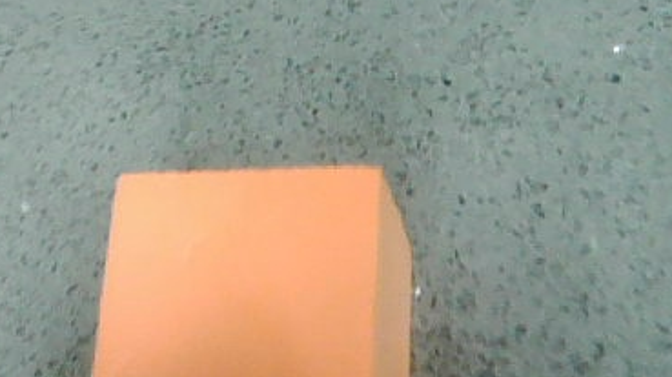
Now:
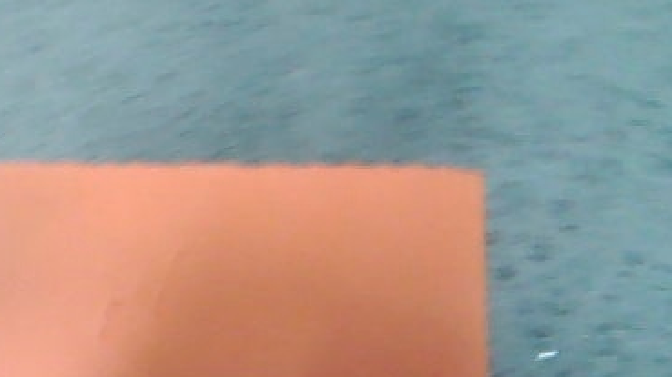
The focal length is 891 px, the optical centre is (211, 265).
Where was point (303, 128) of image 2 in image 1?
hidden
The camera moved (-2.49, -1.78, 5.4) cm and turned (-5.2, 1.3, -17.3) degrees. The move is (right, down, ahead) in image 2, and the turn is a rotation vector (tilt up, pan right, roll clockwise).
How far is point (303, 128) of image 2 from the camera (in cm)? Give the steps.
Match in image 1: hidden, so can't triangulate
Depth ≈ 20.5 cm
